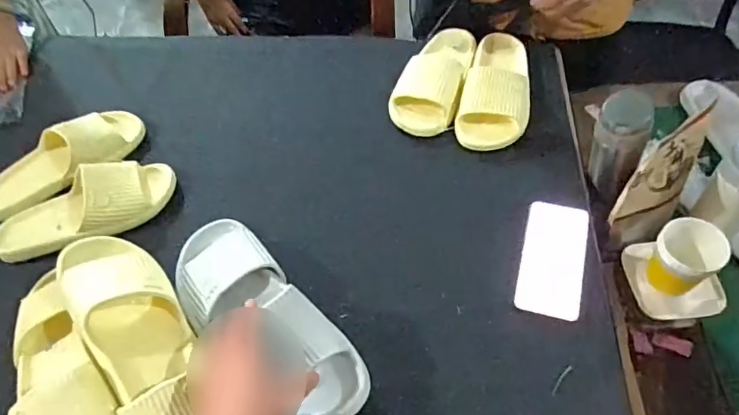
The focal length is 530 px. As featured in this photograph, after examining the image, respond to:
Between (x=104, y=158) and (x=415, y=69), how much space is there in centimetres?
49.6

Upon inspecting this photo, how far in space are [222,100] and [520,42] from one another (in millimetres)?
520

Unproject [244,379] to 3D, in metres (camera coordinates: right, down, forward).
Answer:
(-0.115, 0.157, 0.490)

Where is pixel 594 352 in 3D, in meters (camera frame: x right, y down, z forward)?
(0.253, 0.163, 0.600)

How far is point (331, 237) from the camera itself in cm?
73.0

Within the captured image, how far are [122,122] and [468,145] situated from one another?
0.545 m

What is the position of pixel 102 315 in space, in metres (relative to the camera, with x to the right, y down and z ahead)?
(-0.280, 0.113, 0.560)

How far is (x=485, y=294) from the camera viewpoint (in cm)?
65.0

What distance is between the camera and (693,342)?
2.286ft

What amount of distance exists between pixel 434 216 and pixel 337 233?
138 millimetres

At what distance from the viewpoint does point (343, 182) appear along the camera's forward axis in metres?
0.786

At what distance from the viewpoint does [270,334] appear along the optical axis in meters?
0.519

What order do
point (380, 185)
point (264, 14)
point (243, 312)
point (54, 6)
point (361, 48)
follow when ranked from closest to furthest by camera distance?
1. point (243, 312)
2. point (380, 185)
3. point (361, 48)
4. point (264, 14)
5. point (54, 6)

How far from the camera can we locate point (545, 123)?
820 mm

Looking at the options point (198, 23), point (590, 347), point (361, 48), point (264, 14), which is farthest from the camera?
point (198, 23)

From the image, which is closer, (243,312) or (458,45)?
(243,312)

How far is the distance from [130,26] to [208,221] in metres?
2.123

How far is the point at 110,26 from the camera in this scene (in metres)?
2.358

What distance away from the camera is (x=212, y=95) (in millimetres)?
940

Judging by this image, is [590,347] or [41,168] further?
[41,168]

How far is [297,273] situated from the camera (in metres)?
0.688

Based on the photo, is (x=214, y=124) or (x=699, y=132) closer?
(x=699, y=132)

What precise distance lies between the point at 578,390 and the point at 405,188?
347mm
